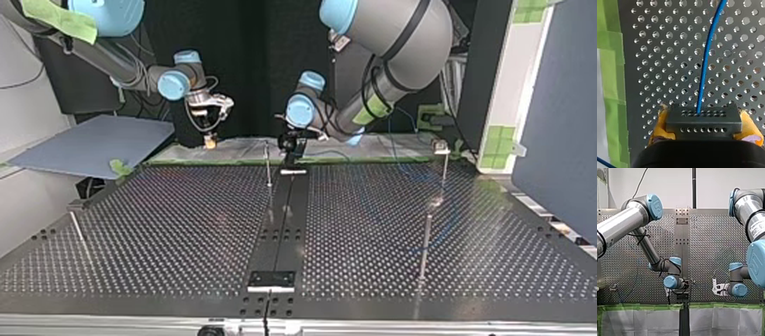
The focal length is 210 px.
[request] Please report the distance between the lens and point (749, 13). (Unit: cm)
[reply] The distance from the camera to point (749, 13) comes out to 25.1 centimetres.
[request] Which is farther out, point (664, 84) or point (642, 146)?
[reply] Of point (664, 84) and point (642, 146), the one farther from the camera is point (642, 146).
[request] Could you check if point (623, 13) is closer to the camera than 10 centimetres? Write 1 for yes and 0 for no.
[reply] 0
[request] Please identify which of point (612, 100) and the connector seen at (704, 120) is nearest the camera.
[reply] Between the connector seen at (704, 120) and point (612, 100), the nearer to the camera turns out to be the connector seen at (704, 120).
[request] What's the distance to point (679, 22) from the camera position? (Unit: cm)
[reply] Point (679, 22) lies at roughly 28.2 centimetres from the camera.
[request] Give the depth of point (671, 53) relative to the camera. (Unit: cm)
[reply] The camera is separated from point (671, 53) by 29.9 centimetres.
[request] Estimate the real-world distance between point (623, 13) and the connector seen at (704, 120). (Unit: cm)
[reply] Going straight from point (623, 13) to the connector seen at (704, 120) covers 23.5 centimetres.
